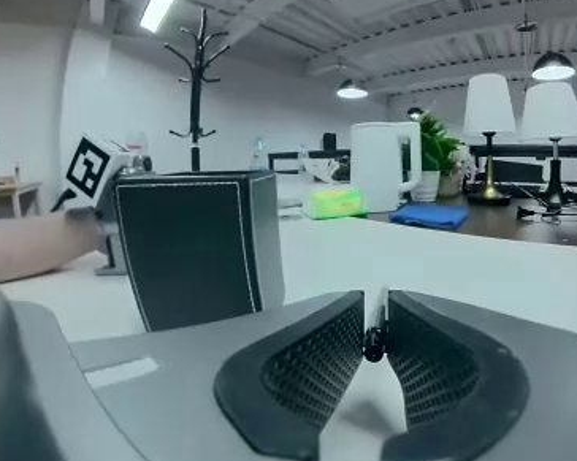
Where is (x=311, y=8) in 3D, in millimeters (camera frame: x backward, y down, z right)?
(-2613, -3150, 78)

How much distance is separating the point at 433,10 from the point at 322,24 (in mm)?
1809

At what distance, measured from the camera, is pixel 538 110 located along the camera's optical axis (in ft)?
1.226

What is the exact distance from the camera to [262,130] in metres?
4.325

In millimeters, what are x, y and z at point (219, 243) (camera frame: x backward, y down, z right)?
(-153, 8, -41)

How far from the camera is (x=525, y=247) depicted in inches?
9.50

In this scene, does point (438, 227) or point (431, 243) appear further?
point (438, 227)

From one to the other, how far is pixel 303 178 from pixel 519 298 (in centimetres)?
141.8

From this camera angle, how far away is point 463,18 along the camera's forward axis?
1887 millimetres

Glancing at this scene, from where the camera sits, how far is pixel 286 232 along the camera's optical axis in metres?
0.473

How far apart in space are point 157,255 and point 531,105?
883mm

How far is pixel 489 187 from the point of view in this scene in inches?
20.74

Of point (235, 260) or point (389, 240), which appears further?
point (389, 240)

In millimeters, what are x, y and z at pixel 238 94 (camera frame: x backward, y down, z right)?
(-3948, -2312, -1005)

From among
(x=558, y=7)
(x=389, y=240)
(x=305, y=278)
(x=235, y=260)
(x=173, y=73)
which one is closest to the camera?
(x=235, y=260)

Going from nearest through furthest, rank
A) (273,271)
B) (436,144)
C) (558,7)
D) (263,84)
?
(273,271), (436,144), (558,7), (263,84)

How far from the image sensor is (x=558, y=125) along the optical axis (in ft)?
1.093

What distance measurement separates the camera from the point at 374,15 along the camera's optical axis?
2229mm

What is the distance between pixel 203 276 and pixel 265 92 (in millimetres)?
4749

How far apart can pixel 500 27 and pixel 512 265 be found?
3.858m

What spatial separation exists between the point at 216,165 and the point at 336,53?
3.078 m

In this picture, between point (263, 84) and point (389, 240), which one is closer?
point (389, 240)

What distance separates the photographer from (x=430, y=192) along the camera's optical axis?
64.0 centimetres
